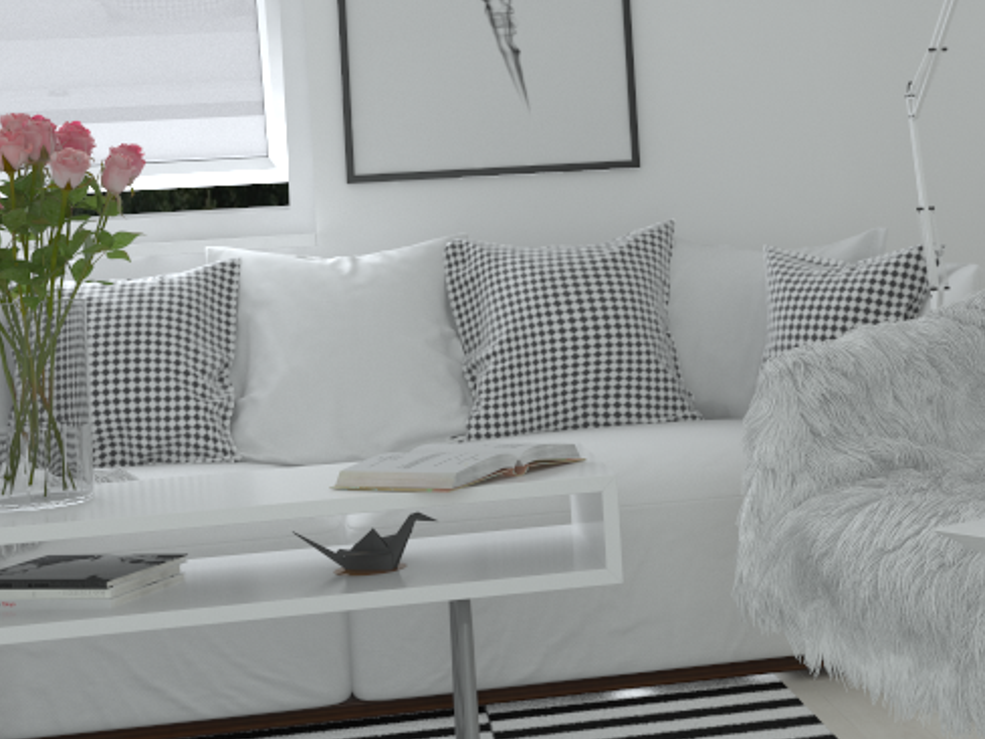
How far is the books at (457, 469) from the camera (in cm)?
277.0
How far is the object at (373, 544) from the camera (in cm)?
277.7
